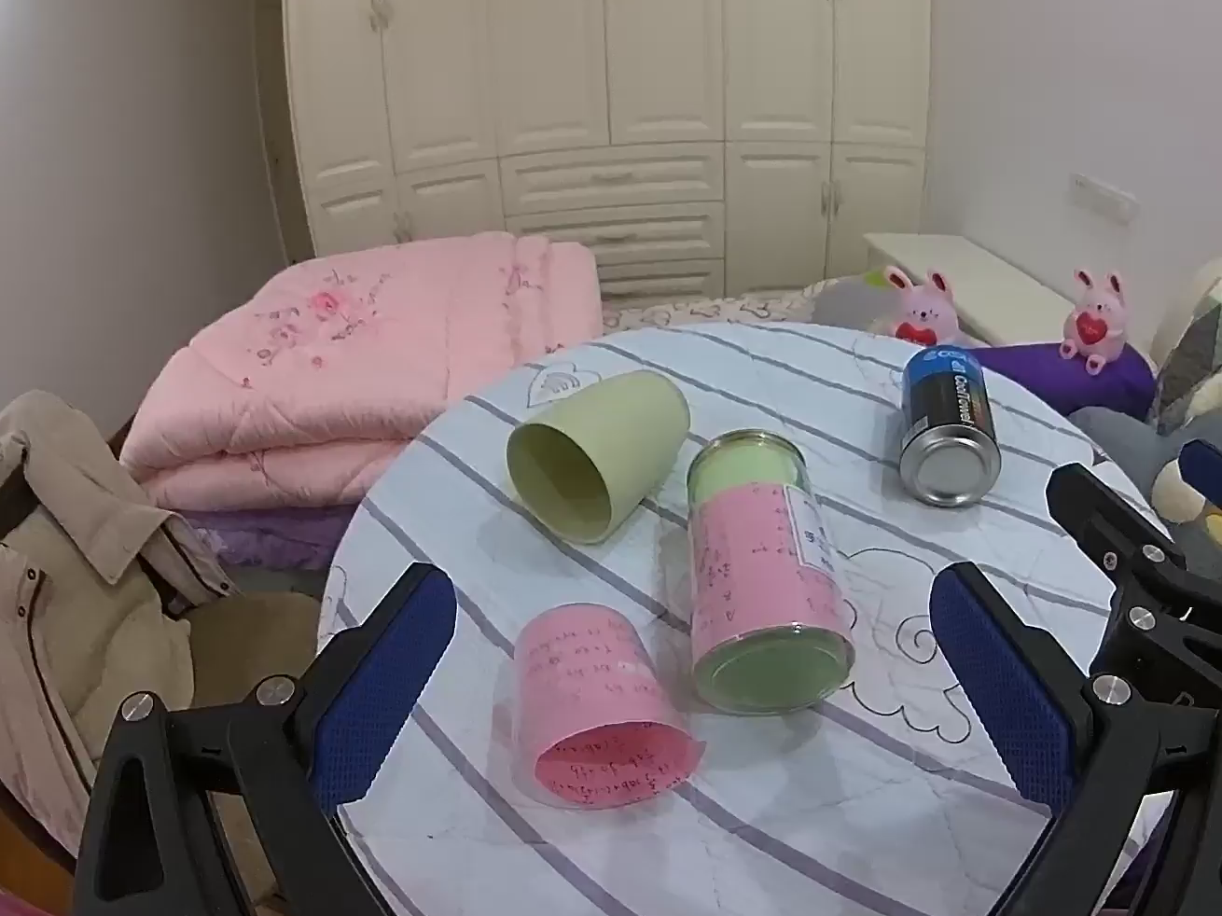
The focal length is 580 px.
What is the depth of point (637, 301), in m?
2.13
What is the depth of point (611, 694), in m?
0.18
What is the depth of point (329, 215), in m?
1.78
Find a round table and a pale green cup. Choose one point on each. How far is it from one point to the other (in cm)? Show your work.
Round table: at (796, 862), depth ~ 16.4 cm
Pale green cup: at (595, 456), depth ~ 29.2 cm
Difference in the image plane ~ 17.1 cm
Depth difference = 29.2 - 16.4 = 12.8 cm
Total distance = sqrt(difference in the image plane**2 + depth difference**2) = sqrt(17.1**2 + 12.8**2) = 21.4 cm
